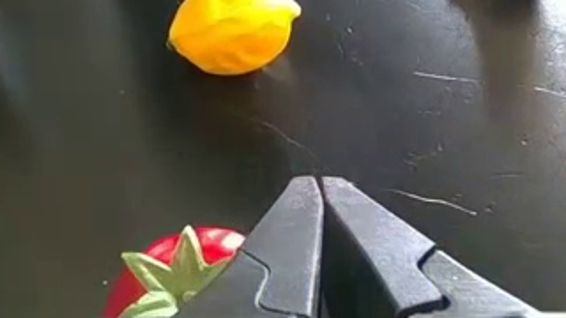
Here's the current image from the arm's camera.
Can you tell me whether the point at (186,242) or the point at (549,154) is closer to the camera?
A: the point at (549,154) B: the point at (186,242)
B

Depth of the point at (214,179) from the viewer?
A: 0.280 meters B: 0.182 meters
A

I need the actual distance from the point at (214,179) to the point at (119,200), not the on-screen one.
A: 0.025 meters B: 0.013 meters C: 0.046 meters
C

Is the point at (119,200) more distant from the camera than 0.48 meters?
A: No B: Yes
A

